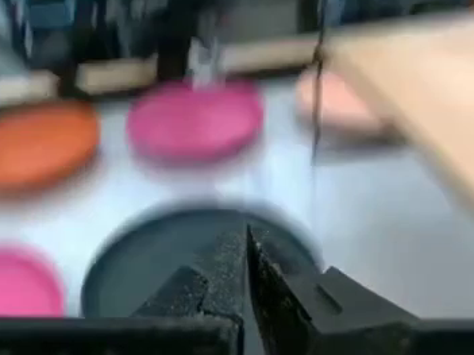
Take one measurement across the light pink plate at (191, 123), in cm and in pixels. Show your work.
Actual size ≈ 17.9 cm
Opposite edges: (127, 122), (261, 122)
Size in the image = 261 - 127 = 134 px
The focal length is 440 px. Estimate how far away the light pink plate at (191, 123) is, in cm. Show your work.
Distance = focal length · actual size / size in the image = 440 · 17.9 / 134 = 58.8 cm
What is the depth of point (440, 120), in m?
0.28
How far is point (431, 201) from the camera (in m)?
0.42
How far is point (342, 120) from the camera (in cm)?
55.1
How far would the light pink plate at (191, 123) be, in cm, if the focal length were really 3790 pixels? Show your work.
Distance = focal length · actual size / size in the image = 3790 · 17.9 / 134 = 506.3 cm
